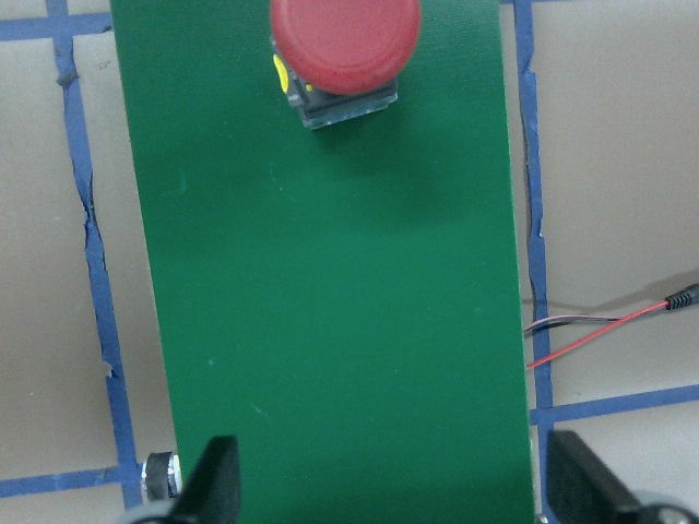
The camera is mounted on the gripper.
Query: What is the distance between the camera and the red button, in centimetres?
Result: About 14.1cm.
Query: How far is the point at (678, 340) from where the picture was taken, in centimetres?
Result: About 29.9cm.
